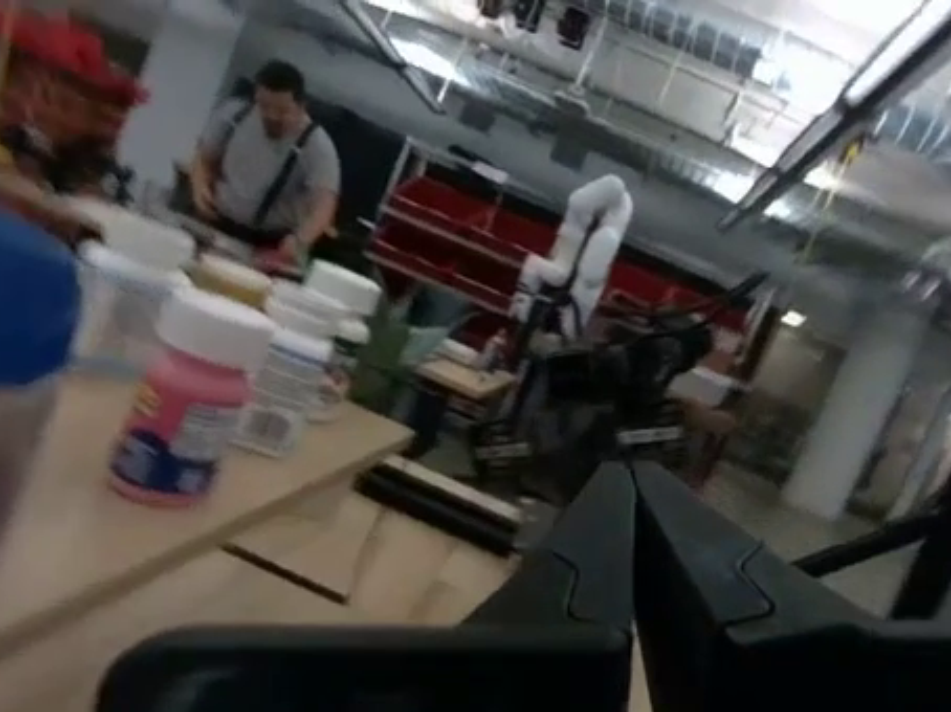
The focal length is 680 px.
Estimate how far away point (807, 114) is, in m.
3.936
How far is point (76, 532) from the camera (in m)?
0.217
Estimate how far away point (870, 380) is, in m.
4.640
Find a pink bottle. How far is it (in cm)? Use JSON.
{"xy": [214, 331], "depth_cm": 24.9}
